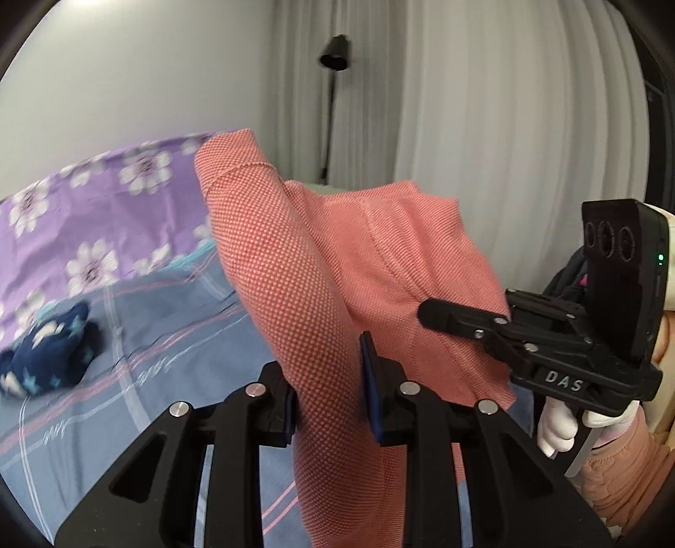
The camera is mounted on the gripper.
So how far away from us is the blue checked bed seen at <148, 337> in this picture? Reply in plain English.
From the lens, the blue checked bed seen at <148, 337> is about 39.2 centimetres away.

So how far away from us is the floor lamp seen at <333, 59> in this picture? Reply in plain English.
From the lens, the floor lamp seen at <333, 59> is about 77.8 centimetres away.

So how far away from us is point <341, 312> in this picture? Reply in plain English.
From the lens, point <341, 312> is about 9.9 centimetres away.

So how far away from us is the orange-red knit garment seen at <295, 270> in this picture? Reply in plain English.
From the lens, the orange-red knit garment seen at <295, 270> is about 9.2 centimetres away.

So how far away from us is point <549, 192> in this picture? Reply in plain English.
From the lens, point <549, 192> is about 65.7 centimetres away.

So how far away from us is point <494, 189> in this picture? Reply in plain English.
From the lens, point <494, 189> is about 79.8 centimetres away.

